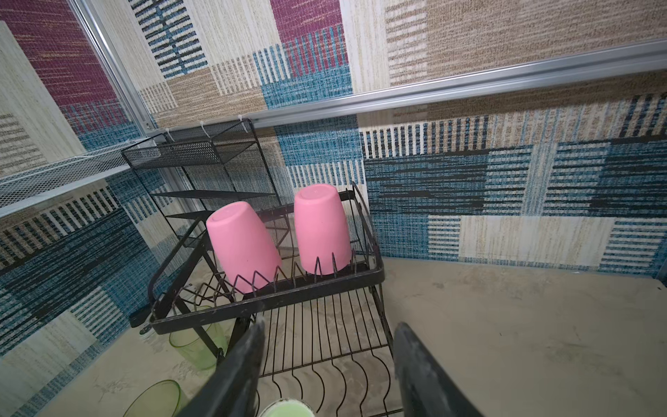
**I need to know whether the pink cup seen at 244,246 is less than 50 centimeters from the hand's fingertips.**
yes

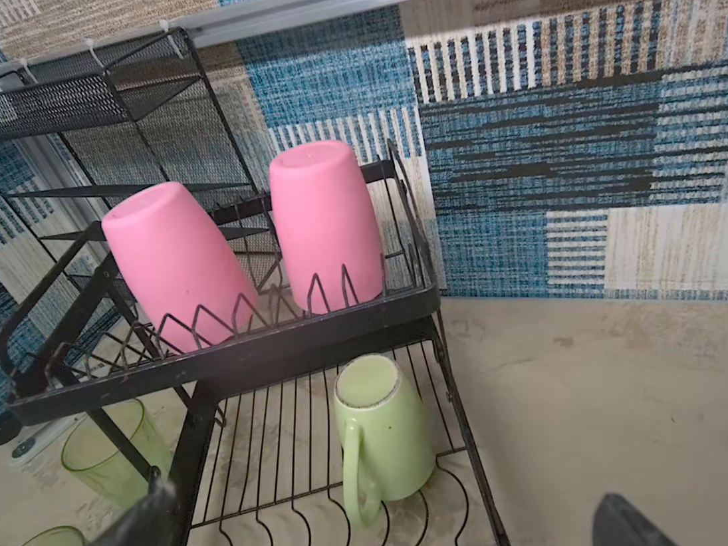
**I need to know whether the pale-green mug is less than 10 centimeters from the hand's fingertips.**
no

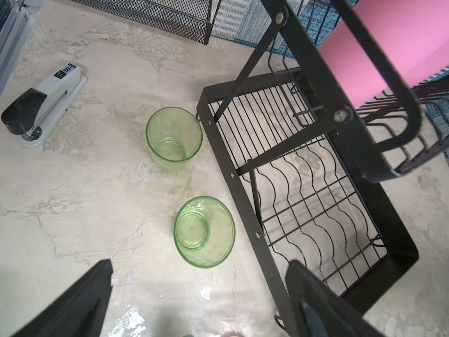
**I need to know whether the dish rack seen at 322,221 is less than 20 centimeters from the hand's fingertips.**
no

